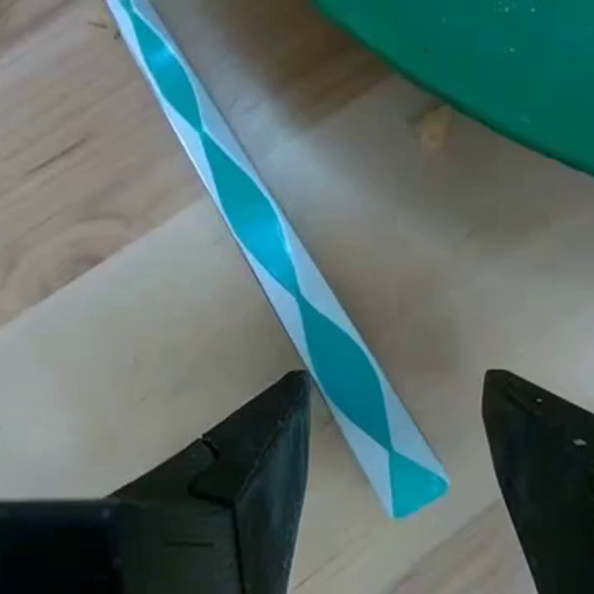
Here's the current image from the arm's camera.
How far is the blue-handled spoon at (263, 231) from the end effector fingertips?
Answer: 43mm
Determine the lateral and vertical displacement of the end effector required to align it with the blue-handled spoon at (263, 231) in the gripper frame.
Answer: left: 28mm, up: 32mm
